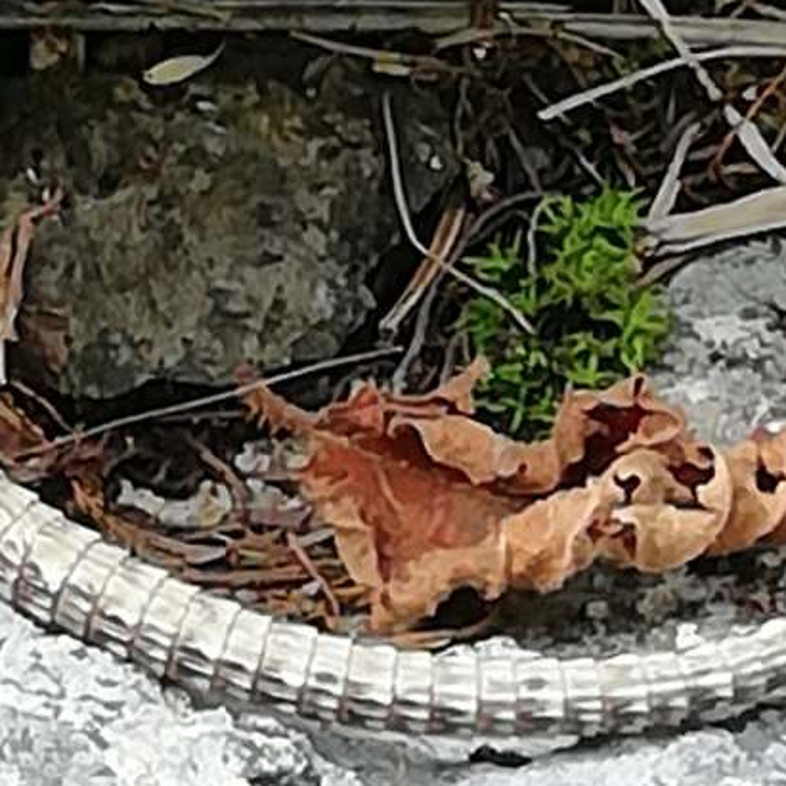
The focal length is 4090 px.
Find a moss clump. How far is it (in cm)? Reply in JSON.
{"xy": [563, 308], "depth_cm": 36.0}
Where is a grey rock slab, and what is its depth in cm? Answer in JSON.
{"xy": [194, 220], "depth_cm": 36.2}
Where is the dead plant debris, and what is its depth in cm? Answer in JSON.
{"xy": [555, 488], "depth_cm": 33.2}
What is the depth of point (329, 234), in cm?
36.2
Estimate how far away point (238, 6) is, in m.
0.37
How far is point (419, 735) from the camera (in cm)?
31.9
